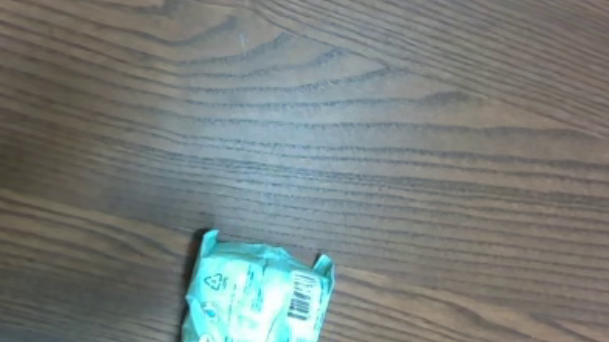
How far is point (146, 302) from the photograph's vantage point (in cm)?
26.8

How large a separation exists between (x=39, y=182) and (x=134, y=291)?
77 mm

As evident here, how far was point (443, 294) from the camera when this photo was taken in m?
0.321

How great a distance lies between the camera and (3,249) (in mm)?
246

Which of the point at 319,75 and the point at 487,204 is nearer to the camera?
the point at 319,75

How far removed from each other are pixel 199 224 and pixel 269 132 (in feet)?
0.212

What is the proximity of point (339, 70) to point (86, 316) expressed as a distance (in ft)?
0.648

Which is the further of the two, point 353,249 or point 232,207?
point 353,249

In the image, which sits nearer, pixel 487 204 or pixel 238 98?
pixel 238 98

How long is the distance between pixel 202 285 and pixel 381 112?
0.143 metres

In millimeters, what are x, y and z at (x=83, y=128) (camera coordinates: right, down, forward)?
(-118, -23, 257)

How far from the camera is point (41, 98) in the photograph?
250mm

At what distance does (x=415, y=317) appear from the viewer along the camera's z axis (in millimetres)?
316

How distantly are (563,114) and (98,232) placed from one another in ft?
0.957

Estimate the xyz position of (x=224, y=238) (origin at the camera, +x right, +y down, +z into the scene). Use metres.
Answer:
(-0.046, 0.038, 0.280)

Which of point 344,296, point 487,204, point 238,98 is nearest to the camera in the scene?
point 238,98

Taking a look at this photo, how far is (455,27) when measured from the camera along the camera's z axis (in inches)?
12.50

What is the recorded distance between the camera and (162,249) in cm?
27.0

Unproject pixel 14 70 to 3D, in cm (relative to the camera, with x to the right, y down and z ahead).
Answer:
(-15.0, -5.2, 24.6)

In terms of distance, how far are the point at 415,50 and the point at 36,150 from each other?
0.221 metres

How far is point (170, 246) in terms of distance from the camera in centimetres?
27.1

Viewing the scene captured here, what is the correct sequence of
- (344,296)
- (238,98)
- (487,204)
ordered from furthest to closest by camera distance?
(487,204), (344,296), (238,98)

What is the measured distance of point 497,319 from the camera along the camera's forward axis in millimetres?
332
